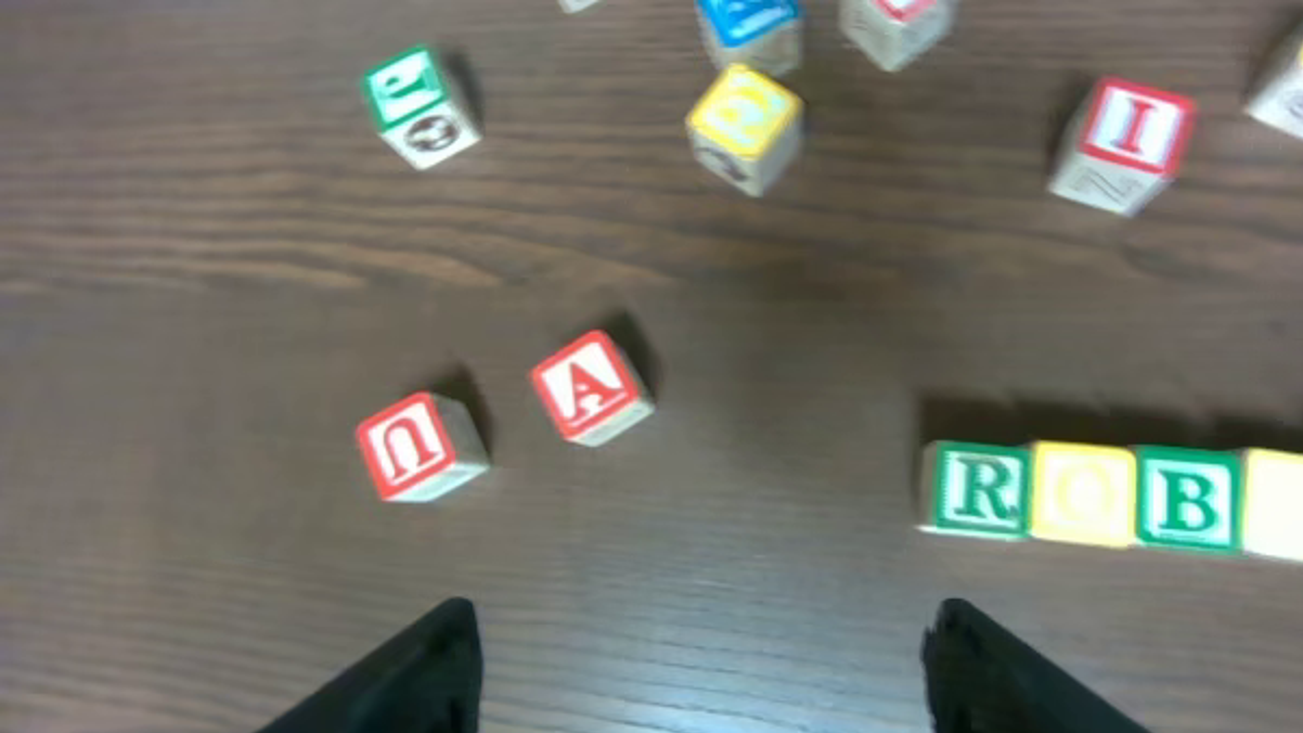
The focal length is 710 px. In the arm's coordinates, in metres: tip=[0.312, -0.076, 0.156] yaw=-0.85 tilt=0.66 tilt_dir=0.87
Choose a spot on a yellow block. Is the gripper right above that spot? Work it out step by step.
Yellow block: at (1080, 473)
Spot straight below the gripper: (747, 572)
Gap right in the picture ≈ 0.106 m
Gap up in the picture ≈ 0.033 m
Picture right, in the arm's axes = (cos(yaw), sin(yaw)) = (cos(-0.85), sin(-0.85)) = (0.660, -0.751)
Picture up, in the arm's axes = (-sin(yaw), cos(yaw)) = (0.751, 0.660)
Move = gap right × picture right + gap up × picture up = 0.106 × (0.660, -0.751) + 0.033 × (0.751, 0.660) = (0.095, -0.058) m
New position = tip + move = (0.312, -0.076) + (0.095, -0.058) = (0.407, -0.134) m
Length of the move = √(0.095² + (-0.058)²) = 0.111 m
Lined up (within 0.02 m)? 0.111 ≥ 0.02, so no
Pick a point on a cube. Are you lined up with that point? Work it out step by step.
Cube: at (744, 118)
Spot straight below the gripper: (747, 572)
Gap right in the picture ≈ 0.002 m
Gap up in the picture ≈ 0.162 m
Picture right, in the arm's axes = (cos(yaw), sin(yaw)) = (cos(-0.85), sin(-0.85)) = (0.660, -0.751)
Picture up, in the arm's axes = (-sin(yaw), cos(yaw)) = (0.751, 0.660)
Move = gap right × picture right + gap up × picture up = 0.002 × (0.660, -0.751) + 0.162 × (0.751, 0.660) = (0.123, 0.105) m
New position = tip + move = (0.312, -0.076) + (0.123, 0.105) = (0.435, 0.029) m
Length of the move = √(0.123² + 0.105²) = 0.162 m
Lined up (within 0.02 m)? 0.162 ≥ 0.02, so no
